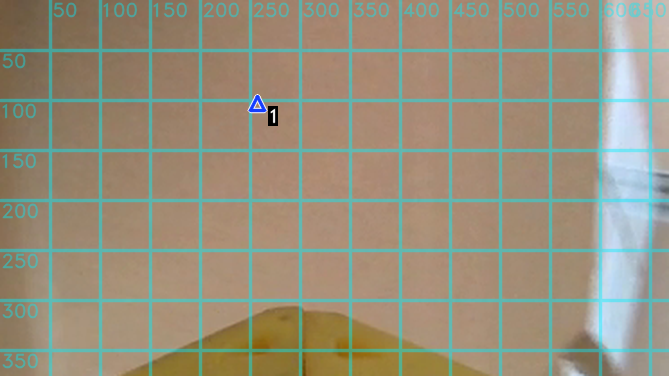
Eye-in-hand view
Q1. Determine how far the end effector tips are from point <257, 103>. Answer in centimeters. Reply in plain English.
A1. Estimated at 9.3 cm.

